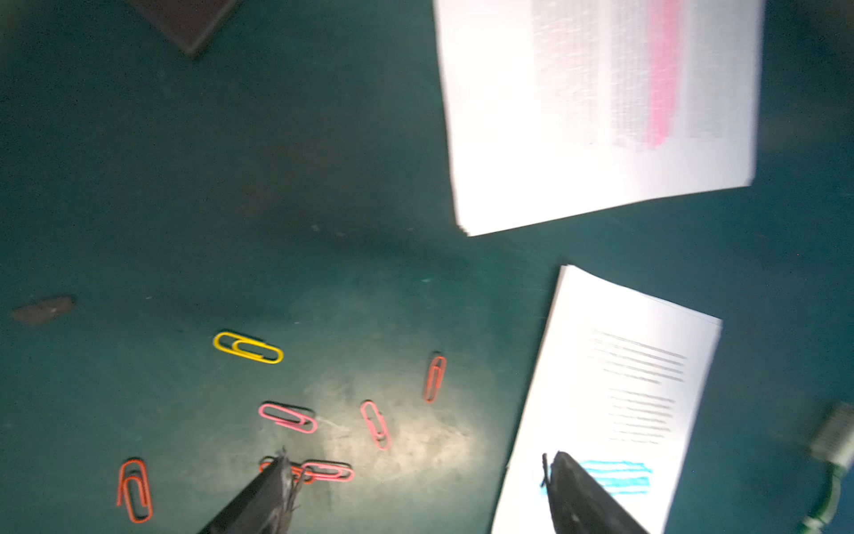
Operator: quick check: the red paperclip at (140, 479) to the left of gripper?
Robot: Yes.
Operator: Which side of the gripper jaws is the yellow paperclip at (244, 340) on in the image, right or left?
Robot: Left.
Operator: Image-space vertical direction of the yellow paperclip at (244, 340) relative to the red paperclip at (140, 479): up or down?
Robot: Up.
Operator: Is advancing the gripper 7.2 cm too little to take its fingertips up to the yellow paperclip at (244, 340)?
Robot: No.
